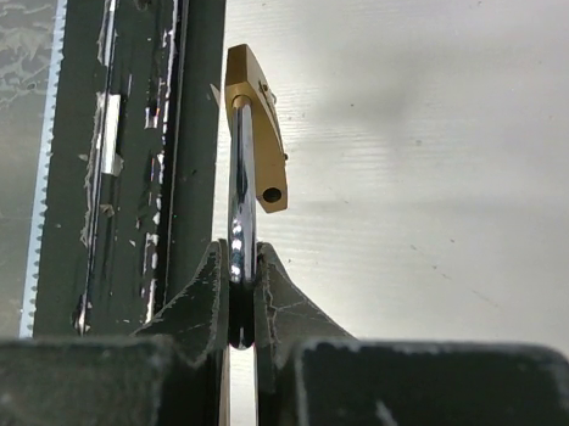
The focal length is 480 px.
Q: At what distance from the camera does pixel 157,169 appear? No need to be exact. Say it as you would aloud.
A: thirty-eight centimetres
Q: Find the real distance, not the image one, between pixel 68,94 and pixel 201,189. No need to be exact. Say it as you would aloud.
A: sixteen centimetres
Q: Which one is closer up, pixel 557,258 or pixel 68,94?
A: pixel 557,258
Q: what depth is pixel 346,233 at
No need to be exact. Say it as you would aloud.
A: thirty-four centimetres
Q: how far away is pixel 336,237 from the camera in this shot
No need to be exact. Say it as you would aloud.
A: thirty-four centimetres
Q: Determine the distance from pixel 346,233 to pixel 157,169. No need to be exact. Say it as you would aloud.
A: sixteen centimetres
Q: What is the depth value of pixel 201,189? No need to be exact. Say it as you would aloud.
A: thirty-eight centimetres
